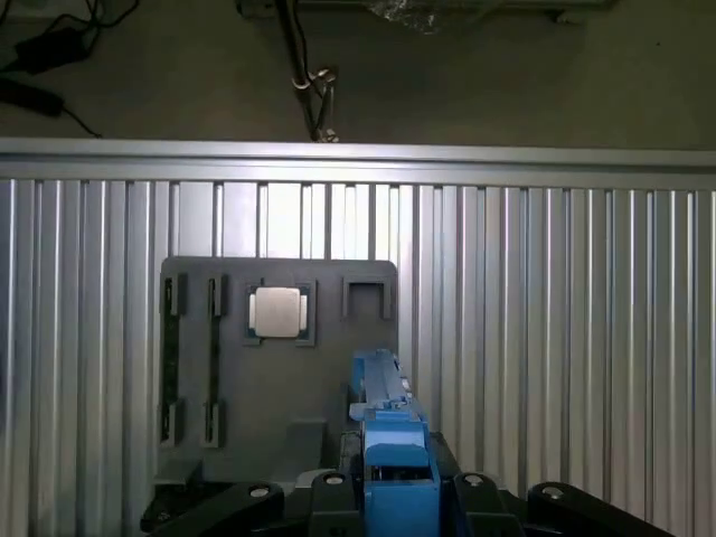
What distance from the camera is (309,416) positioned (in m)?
0.38

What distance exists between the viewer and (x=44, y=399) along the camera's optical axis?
1.256ft

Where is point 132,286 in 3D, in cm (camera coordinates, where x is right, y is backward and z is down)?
(-20.1, -39.2, 1.2)

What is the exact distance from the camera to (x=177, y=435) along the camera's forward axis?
367mm

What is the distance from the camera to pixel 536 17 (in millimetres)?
1285

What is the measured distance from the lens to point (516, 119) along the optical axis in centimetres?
126.9

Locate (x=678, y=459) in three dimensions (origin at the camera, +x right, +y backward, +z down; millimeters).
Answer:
(298, -403, 172)

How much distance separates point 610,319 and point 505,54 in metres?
1.13

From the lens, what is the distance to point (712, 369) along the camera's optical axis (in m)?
0.41

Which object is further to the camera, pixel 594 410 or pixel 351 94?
pixel 351 94

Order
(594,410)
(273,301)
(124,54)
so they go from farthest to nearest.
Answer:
(124,54) > (594,410) > (273,301)

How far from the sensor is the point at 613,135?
50.48 inches

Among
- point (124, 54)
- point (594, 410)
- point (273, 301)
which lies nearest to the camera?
point (273, 301)

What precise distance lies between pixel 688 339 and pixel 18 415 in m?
0.61

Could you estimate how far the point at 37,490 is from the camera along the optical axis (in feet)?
1.26

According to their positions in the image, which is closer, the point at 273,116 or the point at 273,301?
the point at 273,301

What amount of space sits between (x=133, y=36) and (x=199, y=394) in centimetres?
125.7

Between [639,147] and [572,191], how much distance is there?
3.689ft

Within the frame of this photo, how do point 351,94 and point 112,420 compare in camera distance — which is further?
point 351,94

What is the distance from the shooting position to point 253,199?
15.49 inches

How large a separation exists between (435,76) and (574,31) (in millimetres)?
443

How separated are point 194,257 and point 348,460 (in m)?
0.31

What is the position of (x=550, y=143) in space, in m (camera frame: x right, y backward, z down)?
(0.564, -1.273, -0.378)
